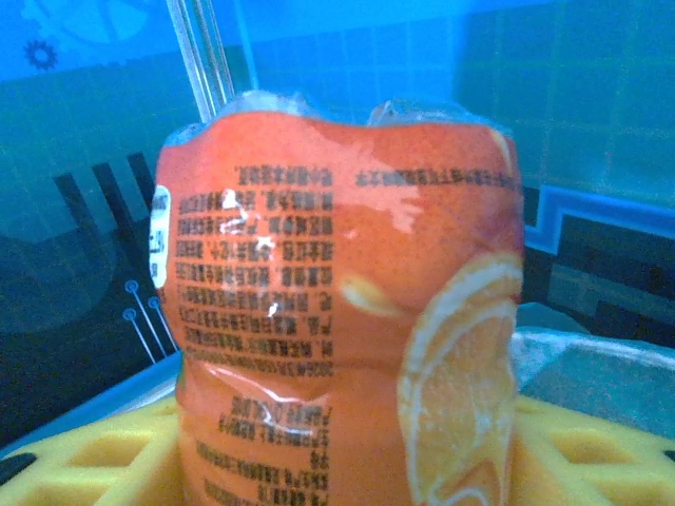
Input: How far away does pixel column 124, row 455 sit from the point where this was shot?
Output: 7.1 centimetres.
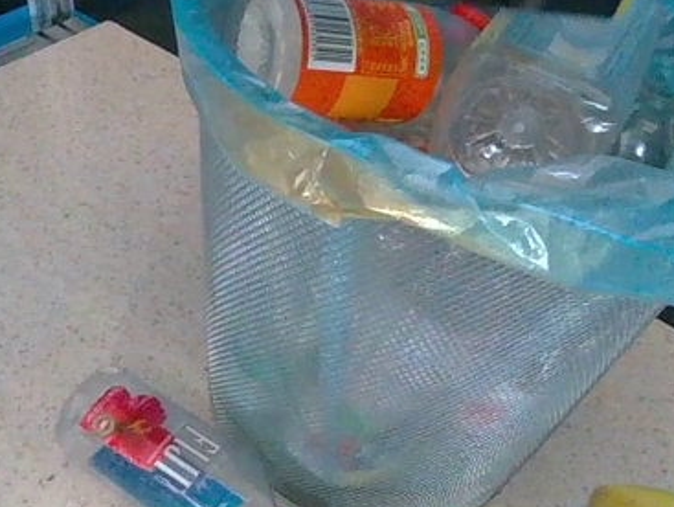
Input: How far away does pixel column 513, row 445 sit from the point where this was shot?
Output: 36.8 centimetres.
